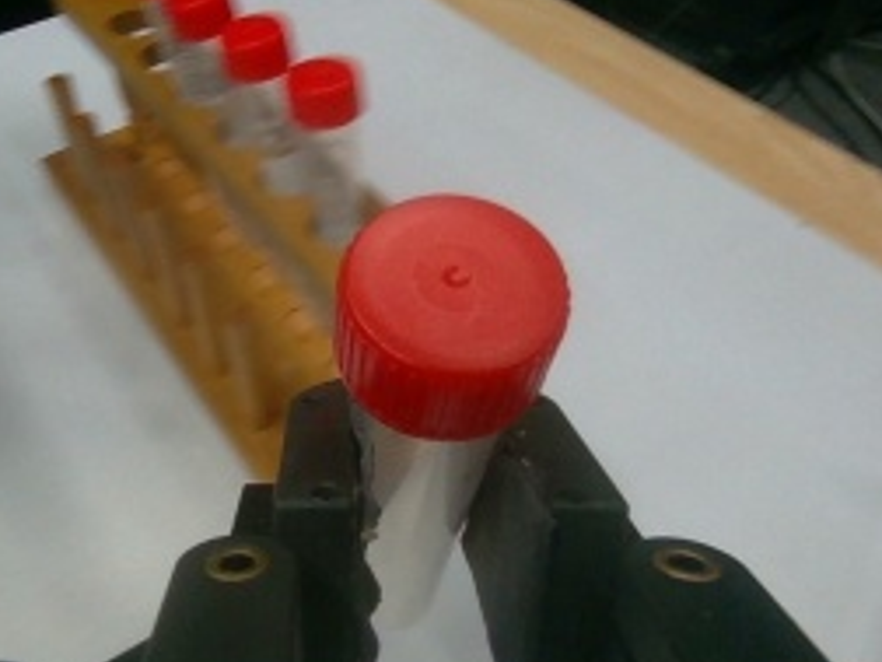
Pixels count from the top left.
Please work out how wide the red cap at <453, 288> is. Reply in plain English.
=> In reality, the red cap at <453, 288> is 0.016 m wide.
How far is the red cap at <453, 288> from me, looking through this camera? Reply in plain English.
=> The picture puts the red cap at <453, 288> at a depth of 0.055 m.
